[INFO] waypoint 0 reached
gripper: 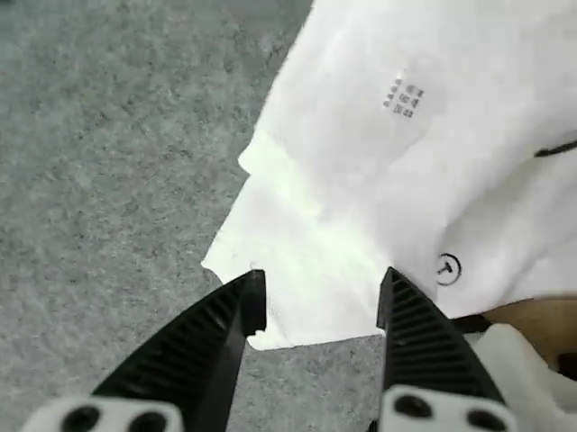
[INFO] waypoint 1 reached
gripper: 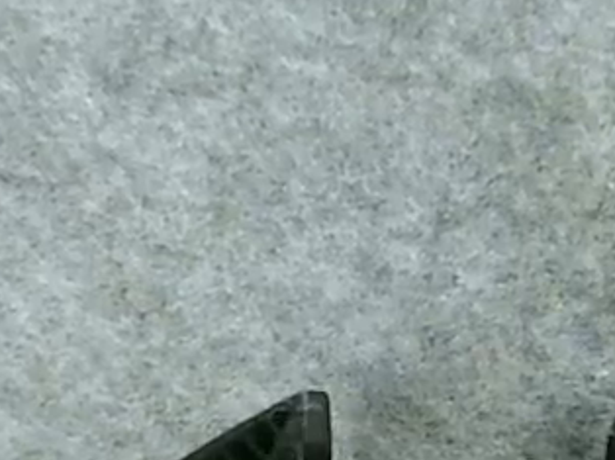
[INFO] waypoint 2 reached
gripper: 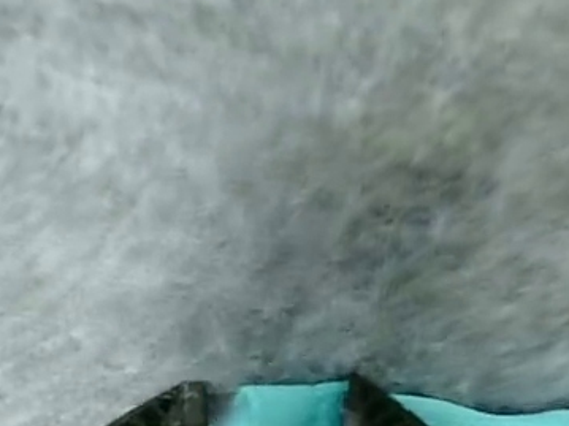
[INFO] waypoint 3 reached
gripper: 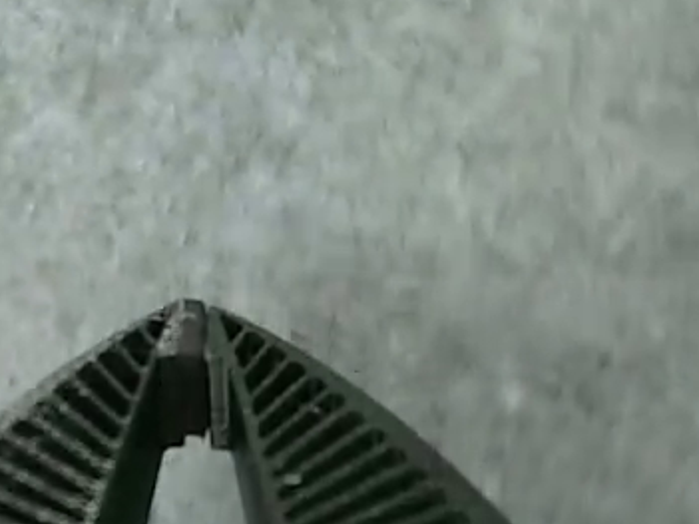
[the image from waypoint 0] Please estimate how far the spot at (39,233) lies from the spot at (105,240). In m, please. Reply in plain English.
Roughly 0.037 metres in a straight line.

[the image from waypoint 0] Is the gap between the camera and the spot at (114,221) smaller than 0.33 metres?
Yes.

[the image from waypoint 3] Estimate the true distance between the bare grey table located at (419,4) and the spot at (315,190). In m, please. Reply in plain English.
Straight line: 0.038 metres.

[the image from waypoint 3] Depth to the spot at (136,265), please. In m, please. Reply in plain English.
That's 0.151 metres.

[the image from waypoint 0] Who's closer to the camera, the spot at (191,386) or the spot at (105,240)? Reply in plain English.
The spot at (191,386) is closest.

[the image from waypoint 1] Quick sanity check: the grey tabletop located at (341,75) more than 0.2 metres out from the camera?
No.

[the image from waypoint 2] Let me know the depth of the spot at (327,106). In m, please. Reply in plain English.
It's roughly 0.096 metres from the lens.

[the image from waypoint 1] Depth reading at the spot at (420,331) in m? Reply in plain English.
That's 0.125 metres.

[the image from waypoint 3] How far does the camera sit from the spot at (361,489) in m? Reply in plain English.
Roughly 0.093 metres from the viewpoint.

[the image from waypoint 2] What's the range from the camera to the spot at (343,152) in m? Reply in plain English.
0.099 metres.

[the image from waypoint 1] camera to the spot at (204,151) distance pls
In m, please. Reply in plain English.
0.124 metres or so.

